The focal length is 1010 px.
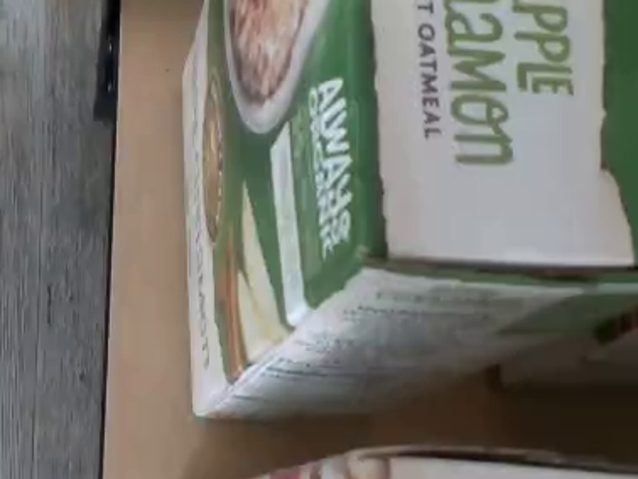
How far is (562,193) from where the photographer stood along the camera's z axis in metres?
0.167

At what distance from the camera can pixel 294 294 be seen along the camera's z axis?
194mm

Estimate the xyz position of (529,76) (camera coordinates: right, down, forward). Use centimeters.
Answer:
(3.4, -2.7, 17.2)

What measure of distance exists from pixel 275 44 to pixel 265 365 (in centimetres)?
7.6

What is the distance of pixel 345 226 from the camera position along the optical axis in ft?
0.530

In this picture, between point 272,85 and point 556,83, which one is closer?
point 556,83

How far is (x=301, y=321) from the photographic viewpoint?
0.195 m

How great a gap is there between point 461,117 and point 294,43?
0.041m

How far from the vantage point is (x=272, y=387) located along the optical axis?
27.0 cm

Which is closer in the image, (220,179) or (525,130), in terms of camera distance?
(525,130)

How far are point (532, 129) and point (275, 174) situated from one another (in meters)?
0.058

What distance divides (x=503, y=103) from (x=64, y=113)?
317mm

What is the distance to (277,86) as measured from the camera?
206mm

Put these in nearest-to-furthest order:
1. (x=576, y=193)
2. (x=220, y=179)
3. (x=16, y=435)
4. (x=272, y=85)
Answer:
(x=576, y=193) → (x=272, y=85) → (x=220, y=179) → (x=16, y=435)

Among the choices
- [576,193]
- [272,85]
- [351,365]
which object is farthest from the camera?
[351,365]

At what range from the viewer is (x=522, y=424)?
0.366 metres

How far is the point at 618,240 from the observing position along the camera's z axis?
6.58 inches

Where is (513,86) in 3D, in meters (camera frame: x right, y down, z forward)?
(0.032, -0.025, 0.171)

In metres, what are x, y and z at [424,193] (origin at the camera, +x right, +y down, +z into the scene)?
(0.016, -0.007, 0.161)

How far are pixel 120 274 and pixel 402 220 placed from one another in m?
0.214

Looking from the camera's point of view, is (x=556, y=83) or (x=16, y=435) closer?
(x=556, y=83)

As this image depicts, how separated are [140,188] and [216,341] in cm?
10.3

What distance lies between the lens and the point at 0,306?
418 mm
